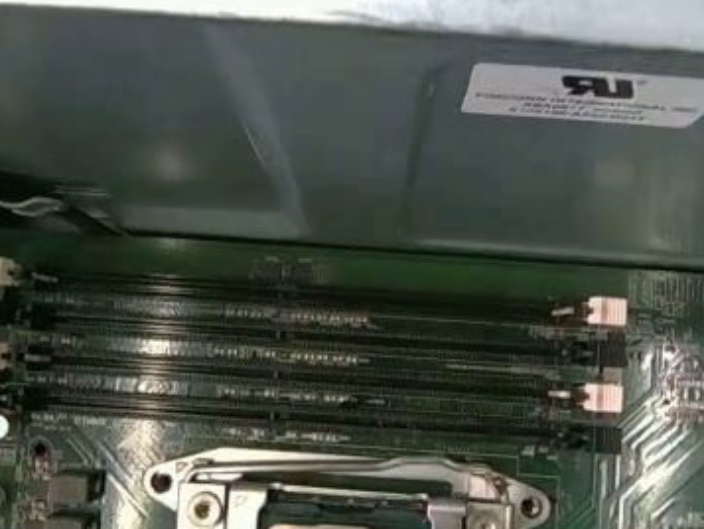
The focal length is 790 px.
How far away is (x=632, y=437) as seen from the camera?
19.7cm

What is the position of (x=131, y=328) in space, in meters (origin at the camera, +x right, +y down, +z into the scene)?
(-0.057, 0.017, 0.201)

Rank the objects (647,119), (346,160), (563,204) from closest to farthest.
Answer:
1. (647,119)
2. (346,160)
3. (563,204)

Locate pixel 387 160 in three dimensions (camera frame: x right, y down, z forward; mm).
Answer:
(6, -17, 128)

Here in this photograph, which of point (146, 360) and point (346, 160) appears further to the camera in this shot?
point (146, 360)

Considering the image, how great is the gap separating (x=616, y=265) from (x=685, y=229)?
3.9 cm

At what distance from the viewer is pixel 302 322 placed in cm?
20.0

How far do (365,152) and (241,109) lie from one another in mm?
23

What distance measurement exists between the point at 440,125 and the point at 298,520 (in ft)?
0.382

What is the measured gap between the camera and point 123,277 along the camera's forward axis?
203 mm

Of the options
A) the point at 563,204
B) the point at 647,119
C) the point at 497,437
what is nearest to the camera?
the point at 647,119

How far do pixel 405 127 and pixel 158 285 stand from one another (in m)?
0.110

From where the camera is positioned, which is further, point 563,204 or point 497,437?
point 497,437

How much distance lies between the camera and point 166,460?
0.646ft

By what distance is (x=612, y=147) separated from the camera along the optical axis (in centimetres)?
11.4

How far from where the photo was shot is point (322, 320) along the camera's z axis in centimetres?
20.0

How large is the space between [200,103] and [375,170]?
36 millimetres

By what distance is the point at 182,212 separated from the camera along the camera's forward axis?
7.73 inches

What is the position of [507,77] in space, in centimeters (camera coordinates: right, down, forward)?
(1.8, -2.2, 9.2)

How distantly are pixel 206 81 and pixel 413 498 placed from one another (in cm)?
12.5

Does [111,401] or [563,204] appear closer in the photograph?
[563,204]

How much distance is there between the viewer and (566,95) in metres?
0.096

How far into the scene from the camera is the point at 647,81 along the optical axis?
8.9cm
